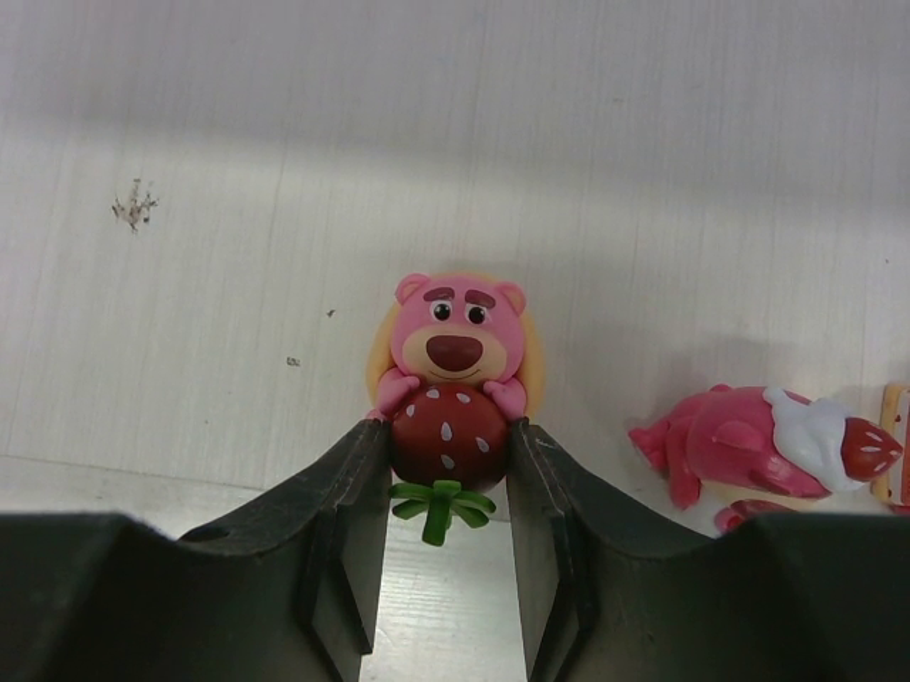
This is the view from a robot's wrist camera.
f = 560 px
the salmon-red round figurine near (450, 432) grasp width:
1.1 inches
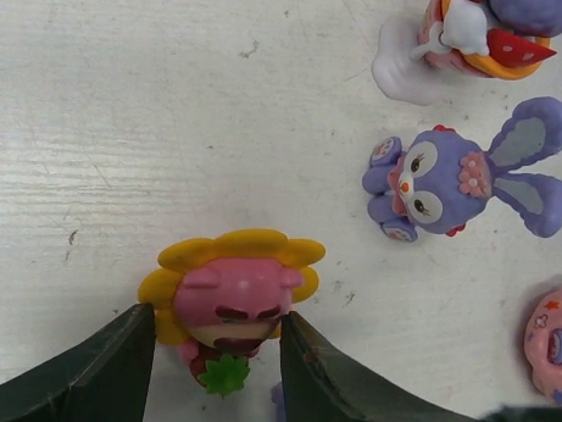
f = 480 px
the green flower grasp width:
0.6 inches
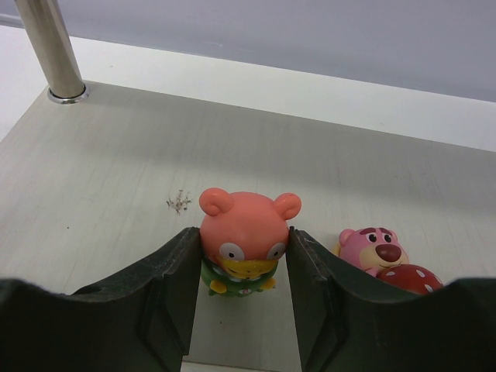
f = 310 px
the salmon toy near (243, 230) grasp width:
1.4 inches
